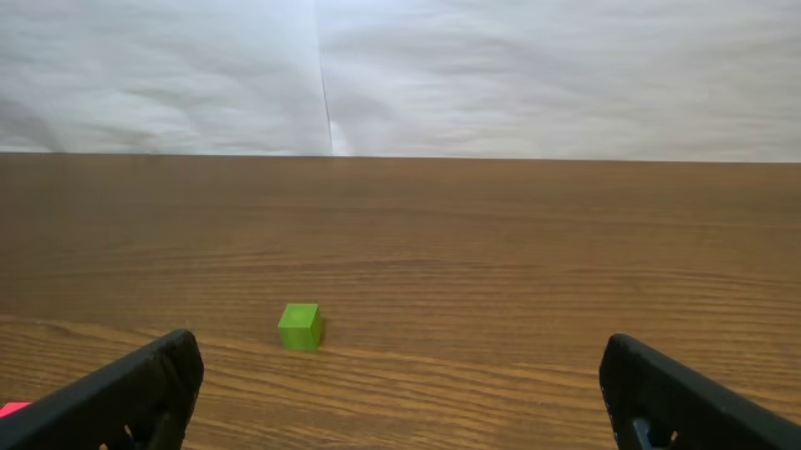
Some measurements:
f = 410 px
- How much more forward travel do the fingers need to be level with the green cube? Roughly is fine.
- approximately 17 cm
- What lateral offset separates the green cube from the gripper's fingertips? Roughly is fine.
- 8 cm to the left
